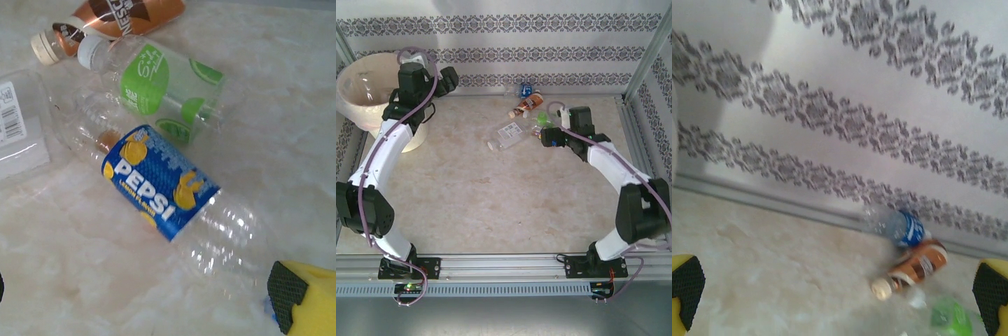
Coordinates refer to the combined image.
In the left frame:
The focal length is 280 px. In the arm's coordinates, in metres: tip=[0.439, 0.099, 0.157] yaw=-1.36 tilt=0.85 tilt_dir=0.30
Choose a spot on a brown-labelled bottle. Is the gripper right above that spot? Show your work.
Brown-labelled bottle: pixel (113, 17)
Going straight down, the gripper lands at: (152, 280)
Offset right in the picture ≈ -0.030 m
Offset up in the picture ≈ 0.239 m
Picture right, in the arm's axes = (cos(yaw), sin(yaw)) = (cos(-1.36), sin(-1.36)) = (0.209, -0.978)
Picture up, in the arm's axes = (-sin(yaw), cos(yaw)) = (0.978, 0.209)
Move = offset right · picture right + offset up · picture up = -0.030 · (0.209, -0.978) + 0.239 · (0.978, 0.209) = (0.227, 0.079) m
Goal = tip + move = (0.439, 0.099) + (0.227, 0.079) = (0.666, 0.178) m
Distance to move = √(0.227² + 0.079²) = 0.240 m
Lined up (within 0.02 m)? 0.240 ≥ 0.02, so no
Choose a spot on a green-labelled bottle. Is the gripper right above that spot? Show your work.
Green-labelled bottle: pixel (169, 94)
Going straight down, the gripper lands at: (152, 280)
Offset right in the picture ≈ 0.019 m
Offset up in the picture ≈ 0.137 m
Picture right, in the arm's axes = (cos(yaw), sin(yaw)) = (cos(-1.36), sin(-1.36)) = (0.209, -0.978)
Picture up, in the arm's axes = (-sin(yaw), cos(yaw)) = (0.978, 0.209)
Move = offset right · picture right + offset up · picture up = 0.019 · (0.209, -0.978) + 0.137 · (0.978, 0.209) = (0.138, 0.010) m
Goal = tip + move = (0.439, 0.099) + (0.138, 0.010) = (0.577, 0.109) m
Distance to move = √(0.138² + 0.010²) = 0.138 m
Lined up (within 0.02 m)? 0.138 ≥ 0.02, so no
